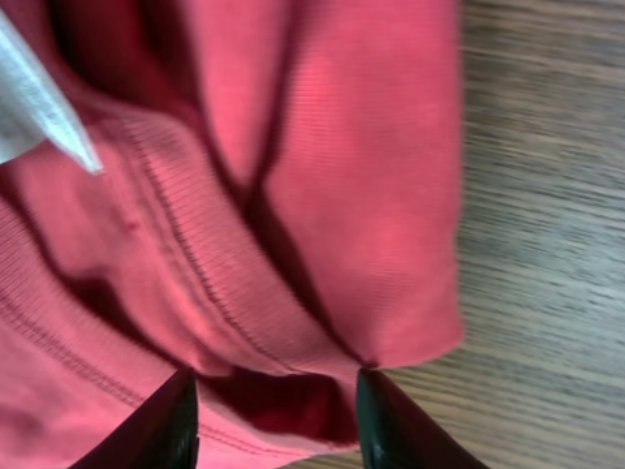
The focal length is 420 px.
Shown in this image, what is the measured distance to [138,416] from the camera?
67mm

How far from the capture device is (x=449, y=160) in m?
0.079

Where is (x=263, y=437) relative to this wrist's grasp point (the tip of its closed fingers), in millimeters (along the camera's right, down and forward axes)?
(-6, 14, 6)

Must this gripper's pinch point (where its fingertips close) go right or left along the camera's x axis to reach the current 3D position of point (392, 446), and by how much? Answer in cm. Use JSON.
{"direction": "right", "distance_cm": 1.9}

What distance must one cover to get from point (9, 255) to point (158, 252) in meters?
0.035

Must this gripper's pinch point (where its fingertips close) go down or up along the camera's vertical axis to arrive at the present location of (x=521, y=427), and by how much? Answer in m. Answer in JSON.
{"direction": "down", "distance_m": 0.029}

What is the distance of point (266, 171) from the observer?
80 mm

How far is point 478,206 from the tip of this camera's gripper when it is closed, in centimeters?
6.1

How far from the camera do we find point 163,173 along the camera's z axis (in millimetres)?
77

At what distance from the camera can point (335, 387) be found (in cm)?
10.8

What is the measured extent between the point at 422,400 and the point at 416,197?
9.3 centimetres

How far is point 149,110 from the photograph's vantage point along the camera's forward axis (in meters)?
0.071

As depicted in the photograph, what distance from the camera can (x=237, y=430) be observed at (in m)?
0.100

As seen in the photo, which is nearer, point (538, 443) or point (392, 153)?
point (392, 153)

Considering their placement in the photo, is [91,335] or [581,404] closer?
[91,335]

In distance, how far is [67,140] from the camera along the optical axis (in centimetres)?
7.0

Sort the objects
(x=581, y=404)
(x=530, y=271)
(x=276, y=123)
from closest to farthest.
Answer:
(x=276, y=123), (x=530, y=271), (x=581, y=404)

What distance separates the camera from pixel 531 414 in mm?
138

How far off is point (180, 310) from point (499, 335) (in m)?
0.088

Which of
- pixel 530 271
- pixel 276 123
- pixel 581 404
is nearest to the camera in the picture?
pixel 276 123

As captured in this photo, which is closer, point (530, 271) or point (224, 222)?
point (224, 222)

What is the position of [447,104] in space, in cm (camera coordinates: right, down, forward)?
(2.3, -2.2, 7.5)

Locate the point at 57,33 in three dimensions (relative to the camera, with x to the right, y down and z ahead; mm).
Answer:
(-40, -31, 63)

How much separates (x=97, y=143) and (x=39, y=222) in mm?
29

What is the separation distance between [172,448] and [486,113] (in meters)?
0.088

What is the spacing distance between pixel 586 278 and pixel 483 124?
48 millimetres

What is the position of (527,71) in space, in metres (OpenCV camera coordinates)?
(0.042, -0.032, 0.084)
